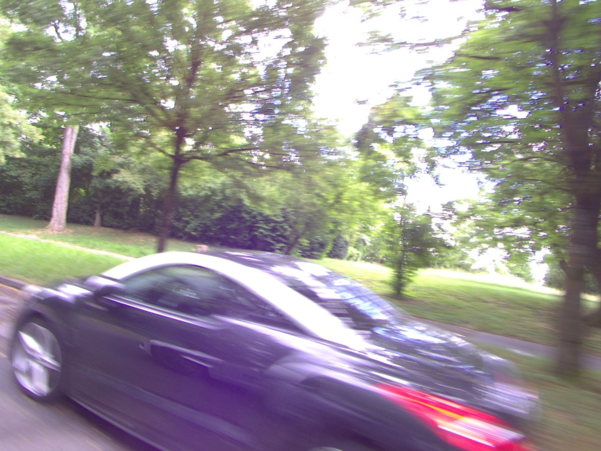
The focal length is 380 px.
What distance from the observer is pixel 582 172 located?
484 cm

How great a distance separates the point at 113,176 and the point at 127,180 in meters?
4.05

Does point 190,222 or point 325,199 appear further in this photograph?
point 190,222

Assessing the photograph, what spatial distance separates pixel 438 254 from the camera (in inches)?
498

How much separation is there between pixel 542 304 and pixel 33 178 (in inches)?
1103

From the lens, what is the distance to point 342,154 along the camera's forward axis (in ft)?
25.8

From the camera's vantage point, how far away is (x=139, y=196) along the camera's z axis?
2135 centimetres

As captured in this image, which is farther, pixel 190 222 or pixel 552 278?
pixel 552 278

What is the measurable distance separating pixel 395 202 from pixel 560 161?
5.44 meters

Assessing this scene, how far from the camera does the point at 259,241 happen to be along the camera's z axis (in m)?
18.0

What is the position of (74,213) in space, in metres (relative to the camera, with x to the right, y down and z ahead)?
(-13.66, -0.70, 22.20)

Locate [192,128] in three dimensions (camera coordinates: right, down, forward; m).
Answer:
(-1.81, -1.56, 6.23)

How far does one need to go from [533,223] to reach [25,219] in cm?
2724

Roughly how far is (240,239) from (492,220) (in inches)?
432

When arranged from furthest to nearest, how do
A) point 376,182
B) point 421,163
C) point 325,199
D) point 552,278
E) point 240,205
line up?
point 552,278 > point 240,205 > point 325,199 > point 376,182 > point 421,163

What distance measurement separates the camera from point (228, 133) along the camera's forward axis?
6112 millimetres

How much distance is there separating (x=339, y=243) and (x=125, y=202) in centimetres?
1589

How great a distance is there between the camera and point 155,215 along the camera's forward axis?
20650 millimetres

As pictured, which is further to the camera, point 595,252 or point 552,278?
point 552,278

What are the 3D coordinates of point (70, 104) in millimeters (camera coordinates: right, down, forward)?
(-4797, -2438, 7728)

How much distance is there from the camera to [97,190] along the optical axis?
21.0m

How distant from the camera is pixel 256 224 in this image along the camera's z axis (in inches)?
717

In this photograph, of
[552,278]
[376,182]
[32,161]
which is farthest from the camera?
[552,278]
